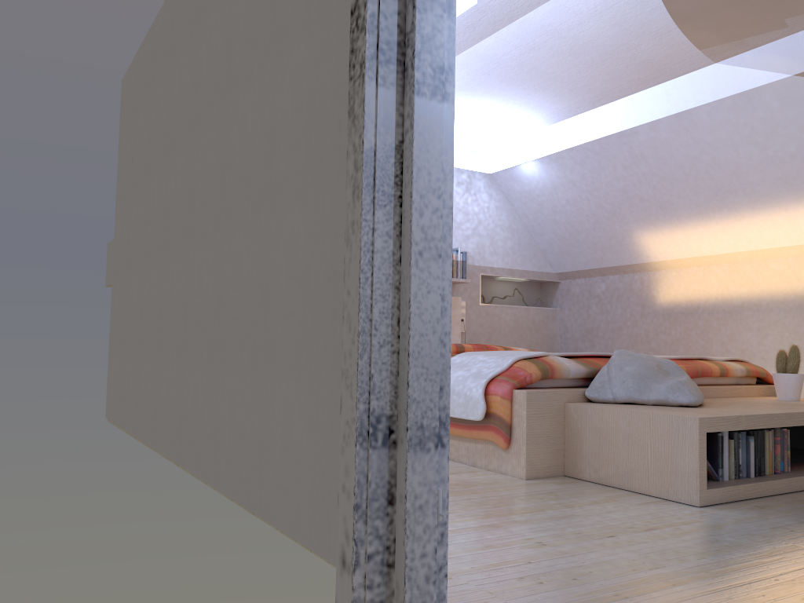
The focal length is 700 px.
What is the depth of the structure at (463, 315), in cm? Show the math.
Edges: (463, 301), (462, 332)
True size ≈ 29.2 cm
Size in the image = √((463 - 462)² + (332 - 301)²) = 31 px
Depth = focal length · true size / size in the image = 700 · 29.2 / 31 = 659.4 cm
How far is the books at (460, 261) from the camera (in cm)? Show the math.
Edges: (459, 248), (459, 279)
True size ≈ 28.1 cm
Size in the image = 279 - 248 = 31 px
Depth = focal length · true size / size in the image = 700 · 28.1 / 31 = 634.5 cm
